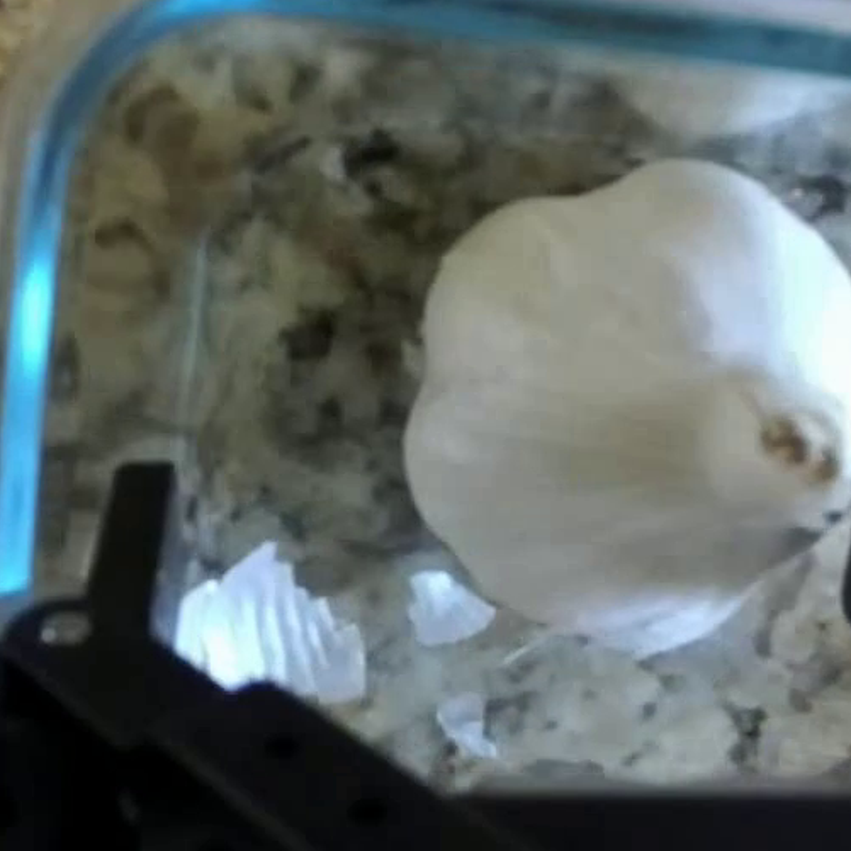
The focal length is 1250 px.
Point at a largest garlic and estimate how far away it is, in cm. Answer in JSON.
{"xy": [653, 408], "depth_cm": 15.4}
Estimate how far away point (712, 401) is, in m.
0.151
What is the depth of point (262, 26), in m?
0.175
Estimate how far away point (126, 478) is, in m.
0.149
